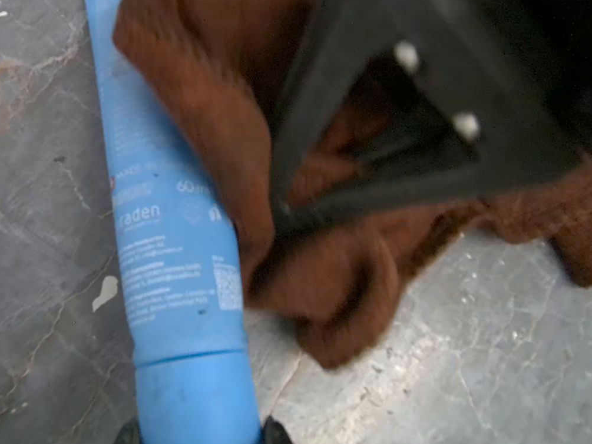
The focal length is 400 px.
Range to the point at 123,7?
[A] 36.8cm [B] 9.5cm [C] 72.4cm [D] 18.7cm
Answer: B
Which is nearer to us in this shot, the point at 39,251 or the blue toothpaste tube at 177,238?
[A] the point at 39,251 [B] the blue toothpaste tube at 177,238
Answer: B
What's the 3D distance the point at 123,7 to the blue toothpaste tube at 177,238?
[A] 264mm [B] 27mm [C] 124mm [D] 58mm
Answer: D
